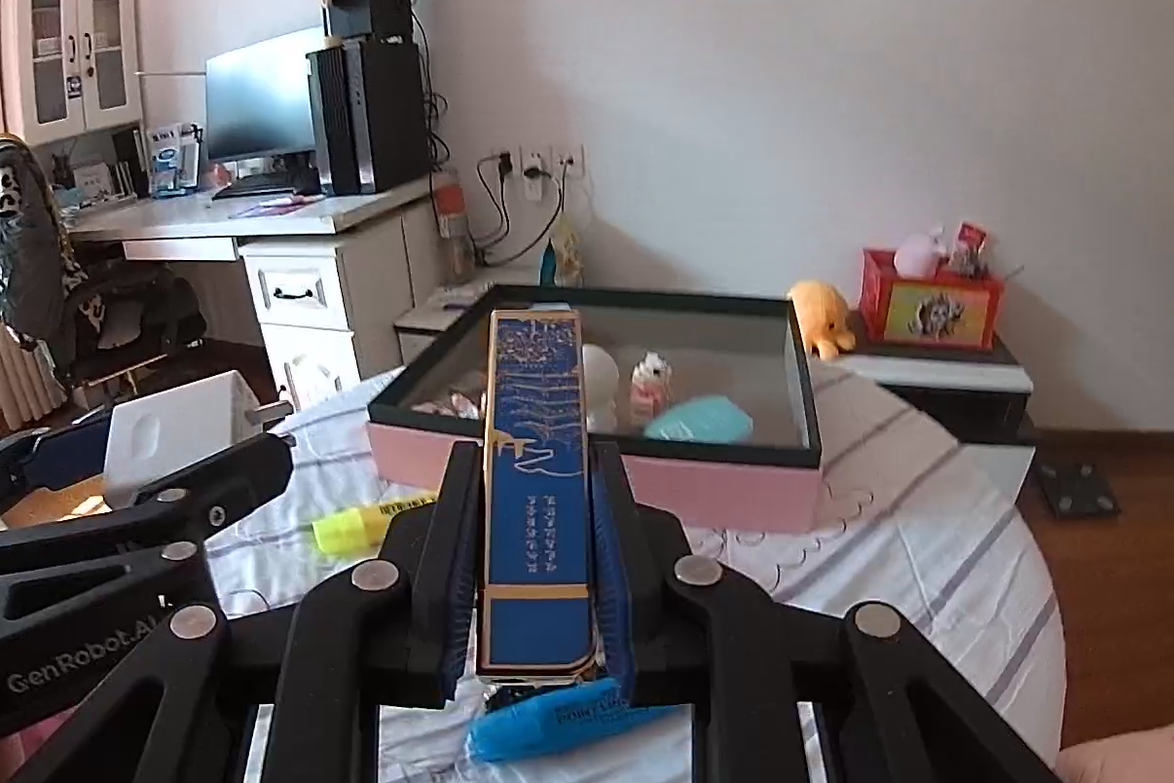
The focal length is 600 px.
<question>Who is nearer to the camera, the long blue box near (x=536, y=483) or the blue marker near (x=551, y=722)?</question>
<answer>The long blue box.</answer>
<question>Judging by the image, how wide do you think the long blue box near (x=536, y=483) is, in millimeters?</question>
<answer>18 mm.</answer>
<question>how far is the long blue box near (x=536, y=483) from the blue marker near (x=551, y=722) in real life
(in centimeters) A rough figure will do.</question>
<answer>17 cm.</answer>
